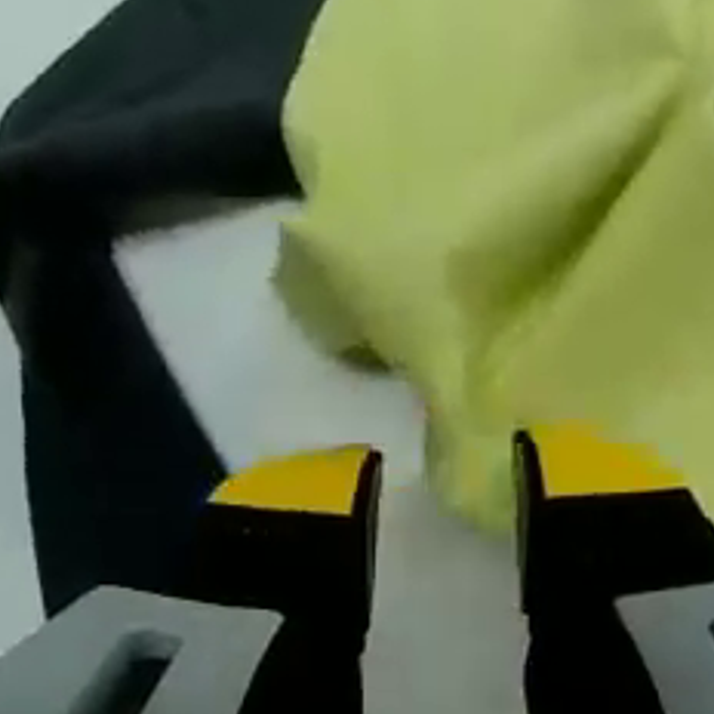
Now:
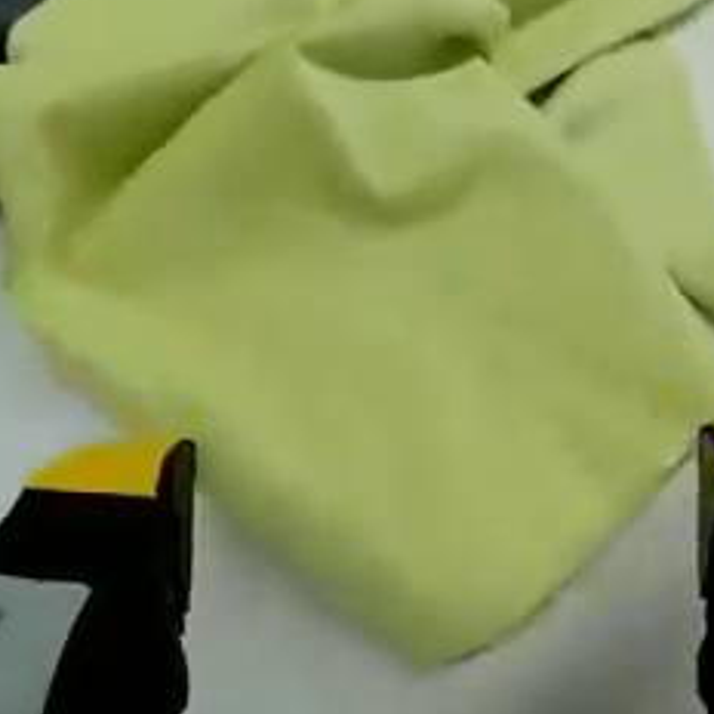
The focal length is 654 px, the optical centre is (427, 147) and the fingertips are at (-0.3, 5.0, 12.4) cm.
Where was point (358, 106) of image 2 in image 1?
out of view
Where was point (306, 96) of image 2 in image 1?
out of view
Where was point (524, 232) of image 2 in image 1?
out of view
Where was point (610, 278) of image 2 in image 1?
out of view
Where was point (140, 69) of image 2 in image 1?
[535, 170]
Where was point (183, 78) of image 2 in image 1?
[590, 172]
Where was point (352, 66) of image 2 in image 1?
out of view
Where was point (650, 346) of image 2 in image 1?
out of view
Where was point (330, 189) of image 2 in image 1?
out of view
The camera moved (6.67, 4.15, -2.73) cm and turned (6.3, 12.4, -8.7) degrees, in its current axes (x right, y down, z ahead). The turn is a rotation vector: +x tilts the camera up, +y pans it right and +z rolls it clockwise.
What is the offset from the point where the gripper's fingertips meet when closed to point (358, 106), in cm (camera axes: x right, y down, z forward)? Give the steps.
Same point in image 1: out of view, so can't triangulate
Depth by eye: about 17.7 cm
Right of the camera = (x - centre x) * depth / focal length = (358 - 427) * 17.7 / 654 = -1.9 cm
Down from the camera = (y - centre y) * depth / focal length = (106 - 147) * 17.7 / 654 = -1.1 cm
Offset = (right, down, depth) - fingertips = (-1.9, -1.1, 17.7) - (-0.3, 5.0, 12.4) = (-1.6, -6.1, 5.3) cm
Is that point where the fingertips would close? no
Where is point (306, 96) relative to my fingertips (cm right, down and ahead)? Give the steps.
Same point in image 1: out of view, so can't triangulate
Depth by eye: about 16.5 cm
Right of the camera = (x - centre x) * depth / focal length = (306 - 427) * 16.5 / 654 = -3.1 cm
Down from the camera = (y - centre y) * depth / focal length = (96 - 147) * 16.5 / 654 = -1.3 cm
Offset = (right, down, depth) - fingertips = (-3.1, -1.3, 16.5) - (-0.3, 5.0, 12.4) = (-2.8, -6.3, 4.1) cm
Is that point where the fingertips would close? no
